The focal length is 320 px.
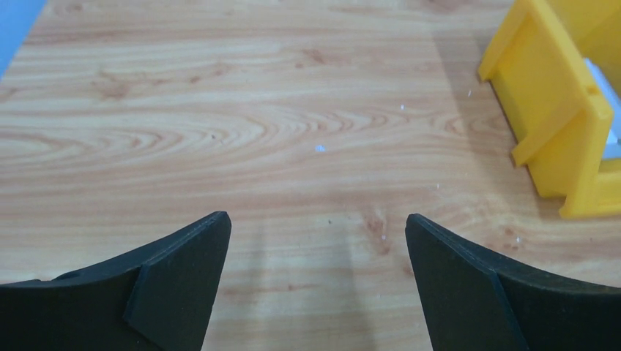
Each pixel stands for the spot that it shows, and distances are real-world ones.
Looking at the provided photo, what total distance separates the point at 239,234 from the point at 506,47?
0.817 feet

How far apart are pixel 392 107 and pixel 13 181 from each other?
30.1 cm

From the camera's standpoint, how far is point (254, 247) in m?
0.210

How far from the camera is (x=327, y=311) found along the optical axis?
0.627ft

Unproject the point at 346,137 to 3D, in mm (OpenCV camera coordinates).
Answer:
(24, -34, 255)

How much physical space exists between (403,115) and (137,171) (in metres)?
0.217

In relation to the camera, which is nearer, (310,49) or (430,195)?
(430,195)

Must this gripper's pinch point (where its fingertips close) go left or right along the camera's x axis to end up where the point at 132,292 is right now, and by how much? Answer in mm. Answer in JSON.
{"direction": "left", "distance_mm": 44}

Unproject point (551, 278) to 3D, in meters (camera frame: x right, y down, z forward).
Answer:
(0.058, 0.024, 0.076)

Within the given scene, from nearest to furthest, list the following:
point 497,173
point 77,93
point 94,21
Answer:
point 497,173 → point 77,93 → point 94,21

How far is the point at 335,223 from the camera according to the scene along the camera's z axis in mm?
219

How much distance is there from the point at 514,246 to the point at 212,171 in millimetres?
220

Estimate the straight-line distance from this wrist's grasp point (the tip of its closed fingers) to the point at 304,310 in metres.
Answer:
0.075

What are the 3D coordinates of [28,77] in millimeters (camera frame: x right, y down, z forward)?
(-263, -93, 287)

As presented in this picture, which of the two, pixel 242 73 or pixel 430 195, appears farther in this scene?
pixel 242 73

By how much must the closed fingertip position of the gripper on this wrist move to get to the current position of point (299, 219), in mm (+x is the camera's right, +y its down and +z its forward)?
(-11, 10, 71)

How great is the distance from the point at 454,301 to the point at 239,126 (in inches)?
8.28

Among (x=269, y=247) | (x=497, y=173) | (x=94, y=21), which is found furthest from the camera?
(x=94, y=21)

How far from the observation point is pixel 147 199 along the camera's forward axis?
0.227 m

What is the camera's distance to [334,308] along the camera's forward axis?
0.192m

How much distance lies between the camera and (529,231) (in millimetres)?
216

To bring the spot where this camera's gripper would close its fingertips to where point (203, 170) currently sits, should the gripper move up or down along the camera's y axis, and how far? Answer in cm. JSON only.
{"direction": "up", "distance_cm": 2.5}

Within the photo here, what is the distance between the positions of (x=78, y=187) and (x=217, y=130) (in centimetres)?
10.9

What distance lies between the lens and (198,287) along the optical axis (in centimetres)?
12.1

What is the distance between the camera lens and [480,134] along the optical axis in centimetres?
25.7

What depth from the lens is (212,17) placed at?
329 mm

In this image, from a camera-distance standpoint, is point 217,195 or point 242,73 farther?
point 242,73
